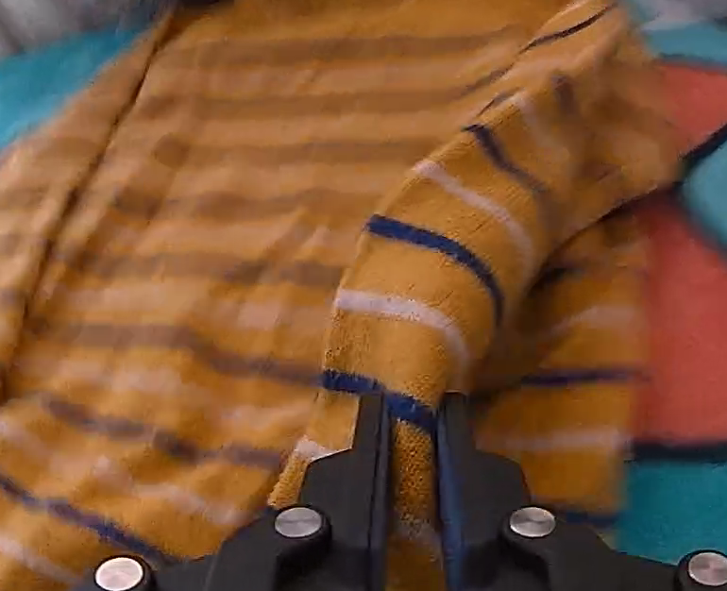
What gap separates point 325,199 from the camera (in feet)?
0.807

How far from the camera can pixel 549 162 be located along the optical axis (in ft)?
0.547

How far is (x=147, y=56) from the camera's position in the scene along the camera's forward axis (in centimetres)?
38.6

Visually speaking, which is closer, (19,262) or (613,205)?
(613,205)

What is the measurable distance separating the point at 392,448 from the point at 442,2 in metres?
0.292

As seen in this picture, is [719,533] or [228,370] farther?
[228,370]

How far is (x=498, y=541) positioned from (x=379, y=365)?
54mm

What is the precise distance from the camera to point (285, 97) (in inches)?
12.29

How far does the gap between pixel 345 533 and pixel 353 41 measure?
0.294 meters

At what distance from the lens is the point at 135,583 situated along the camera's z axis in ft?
0.227

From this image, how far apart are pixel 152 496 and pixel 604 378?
0.136 meters

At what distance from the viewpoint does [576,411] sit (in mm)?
145

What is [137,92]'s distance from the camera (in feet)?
1.198

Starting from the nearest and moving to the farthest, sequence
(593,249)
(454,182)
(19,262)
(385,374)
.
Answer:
(385,374)
(454,182)
(593,249)
(19,262)

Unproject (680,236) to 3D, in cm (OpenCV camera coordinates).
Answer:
(12.0, -2.1, 19.6)

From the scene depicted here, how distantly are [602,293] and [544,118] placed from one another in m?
0.058

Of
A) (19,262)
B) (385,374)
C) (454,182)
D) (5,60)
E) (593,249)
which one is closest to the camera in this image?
(385,374)

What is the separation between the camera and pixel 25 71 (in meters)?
0.545

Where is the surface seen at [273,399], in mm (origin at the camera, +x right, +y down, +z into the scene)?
(-30, 35, 188)

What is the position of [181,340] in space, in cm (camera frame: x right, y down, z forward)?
(-6.8, 1.7, 20.9)

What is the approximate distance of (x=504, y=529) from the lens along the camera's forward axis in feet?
0.255

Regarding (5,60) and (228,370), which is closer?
(228,370)
